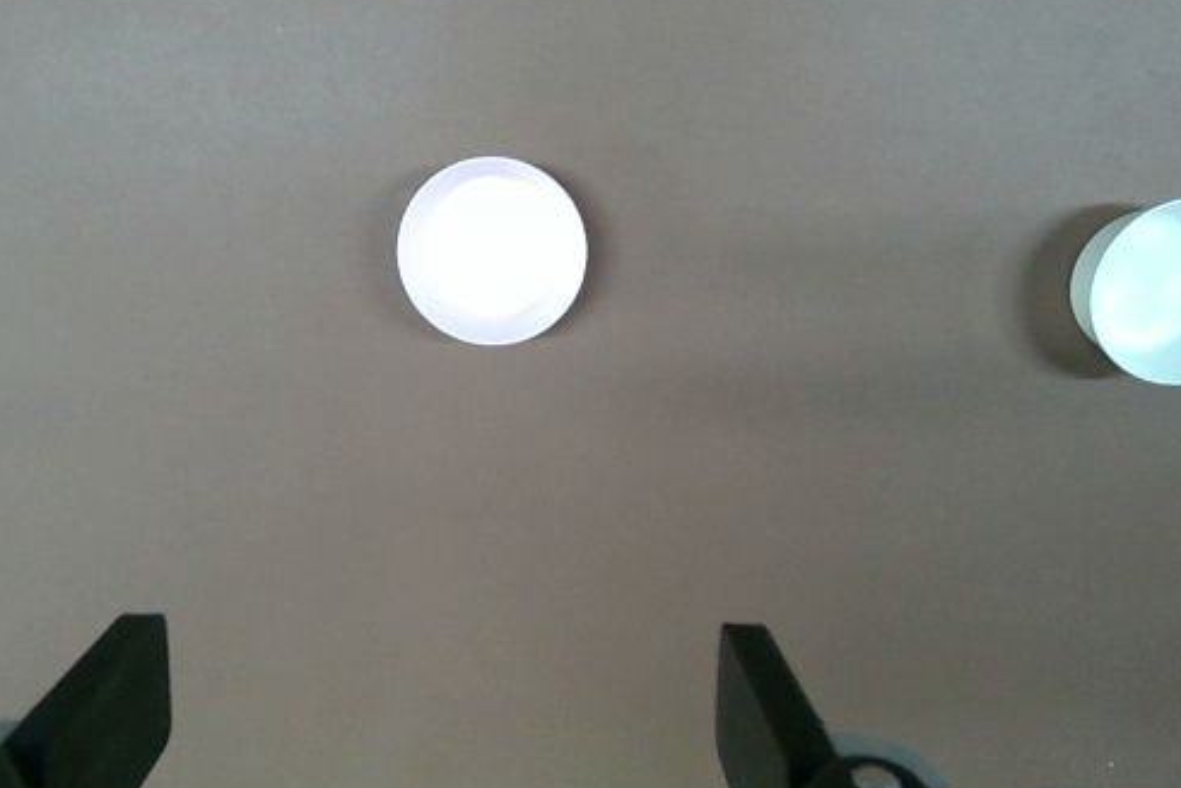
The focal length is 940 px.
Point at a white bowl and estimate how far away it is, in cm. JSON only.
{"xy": [1170, 290], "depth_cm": 59.8}
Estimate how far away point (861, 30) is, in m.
0.60
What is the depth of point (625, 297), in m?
0.64
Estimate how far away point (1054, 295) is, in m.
0.62
